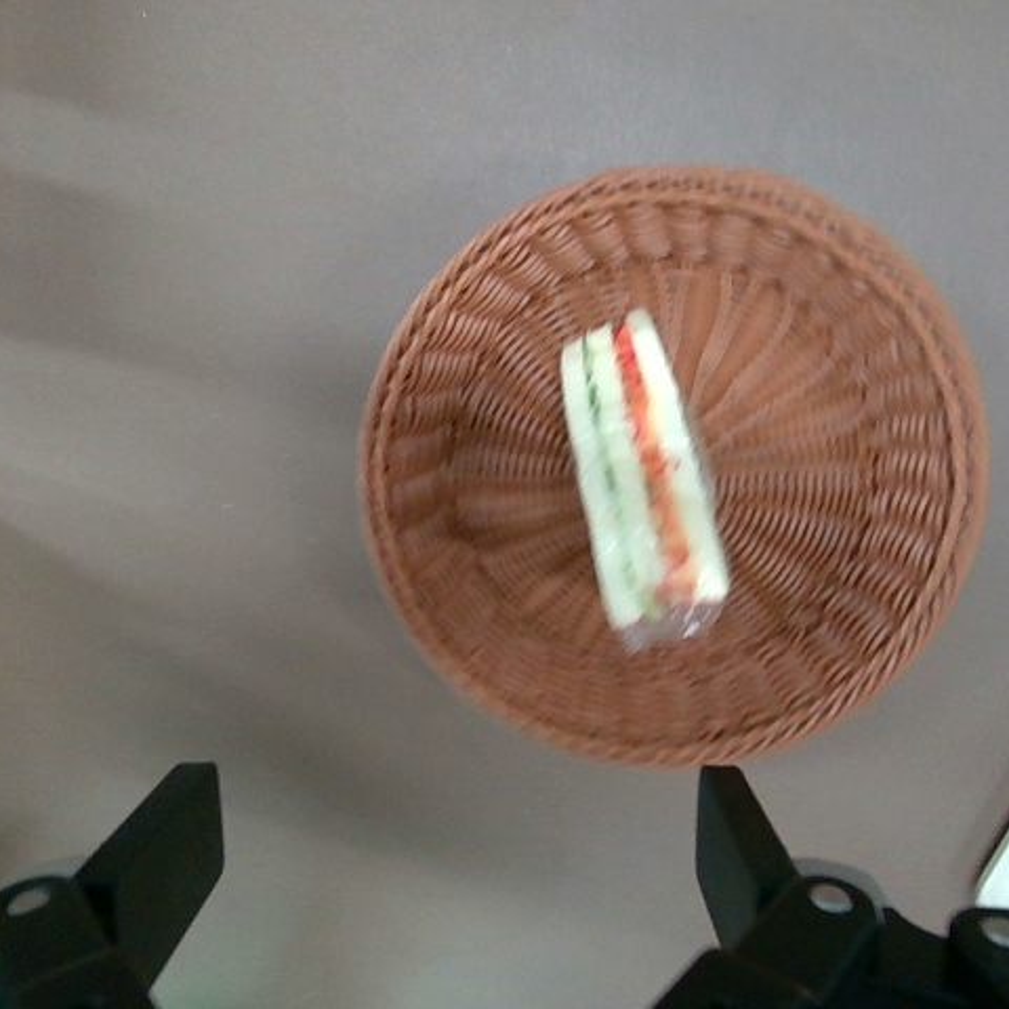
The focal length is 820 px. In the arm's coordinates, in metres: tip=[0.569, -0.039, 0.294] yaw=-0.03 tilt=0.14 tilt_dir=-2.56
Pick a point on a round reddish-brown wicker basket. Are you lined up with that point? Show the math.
Round reddish-brown wicker basket: at (818, 356)
Going straight down, the gripper lands at: (562, 485)
Offset right in the image ≈ 0.126 m
Offset up in the image ≈ 0.067 m
Image right, in the arm's axes = (cos(yaw), sin(yaw)) = (cos(-0.03), sin(-0.03)) = (1.000, -0.030)
Image up, in the arm's axes = (-sin(yaw), cos(yaw)) = (0.030, 1.000)
Move = offset right * image right + offset up * image up = 0.126 * (1.000, -0.030) + 0.067 * (0.030, 1.000) = (0.128, 0.063) m
Target = tip + move = (0.569, -0.039) + (0.128, 0.063) = (0.697, 0.024) m
Distance to move = sqrt(0.128^2 + 0.063^2) = 0.143 m
Lined up (within 0.02 m)? 0.143 >= 0.02, so no
